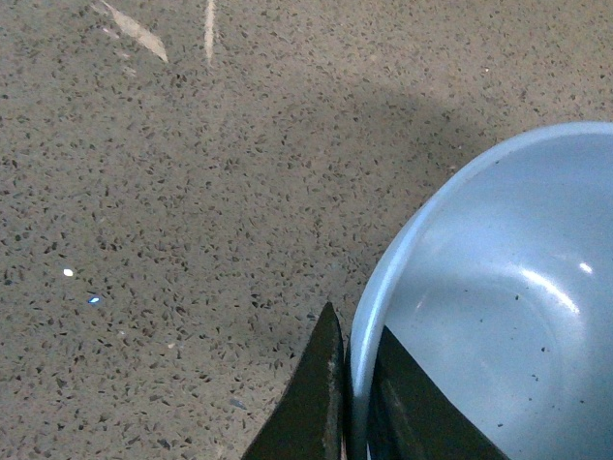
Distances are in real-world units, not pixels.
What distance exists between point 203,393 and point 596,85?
0.248m

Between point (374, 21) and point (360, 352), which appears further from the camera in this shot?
point (374, 21)

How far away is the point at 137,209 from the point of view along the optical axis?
0.154 m

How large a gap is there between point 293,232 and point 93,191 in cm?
8.1

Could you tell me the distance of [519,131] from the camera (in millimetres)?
192

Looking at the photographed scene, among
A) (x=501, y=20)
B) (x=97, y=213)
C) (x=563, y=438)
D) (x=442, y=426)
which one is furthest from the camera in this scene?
(x=501, y=20)

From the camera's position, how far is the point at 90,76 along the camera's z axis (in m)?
0.165

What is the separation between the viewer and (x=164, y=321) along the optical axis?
145 millimetres

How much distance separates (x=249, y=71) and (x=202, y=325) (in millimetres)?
115

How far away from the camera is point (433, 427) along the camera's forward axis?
61mm

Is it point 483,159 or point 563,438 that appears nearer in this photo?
point 483,159

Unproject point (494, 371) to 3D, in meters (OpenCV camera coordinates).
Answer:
(0.064, 0.048, 0.129)

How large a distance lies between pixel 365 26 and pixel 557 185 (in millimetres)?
129

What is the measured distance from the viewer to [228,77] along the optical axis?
0.175 m

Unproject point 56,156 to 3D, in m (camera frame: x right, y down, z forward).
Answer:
(-0.100, -0.029, 0.154)

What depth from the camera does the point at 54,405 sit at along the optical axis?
13.3cm

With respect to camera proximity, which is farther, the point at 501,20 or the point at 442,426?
the point at 501,20

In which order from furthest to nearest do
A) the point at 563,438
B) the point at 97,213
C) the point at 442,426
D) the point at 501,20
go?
the point at 501,20, the point at 97,213, the point at 563,438, the point at 442,426

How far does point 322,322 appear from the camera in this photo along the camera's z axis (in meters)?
0.089

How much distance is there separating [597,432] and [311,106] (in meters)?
0.164

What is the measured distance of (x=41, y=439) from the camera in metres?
0.129

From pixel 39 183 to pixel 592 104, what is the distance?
0.267 m

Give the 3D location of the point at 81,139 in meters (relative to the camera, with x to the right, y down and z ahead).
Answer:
(-0.092, -0.037, 0.157)
